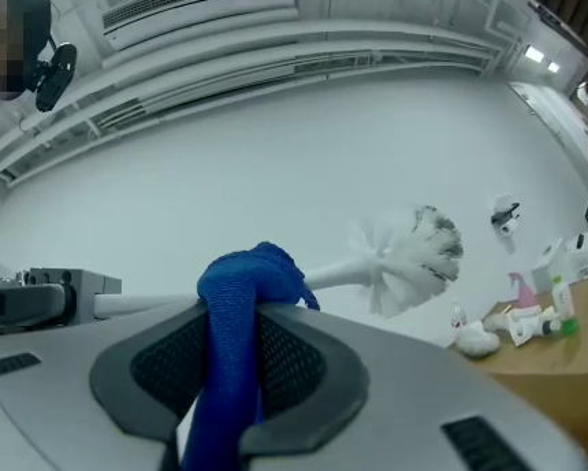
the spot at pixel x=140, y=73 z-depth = 83.4 centimetres
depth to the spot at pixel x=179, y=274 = 88.6 centimetres
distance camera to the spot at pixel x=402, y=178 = 119.1 centimetres
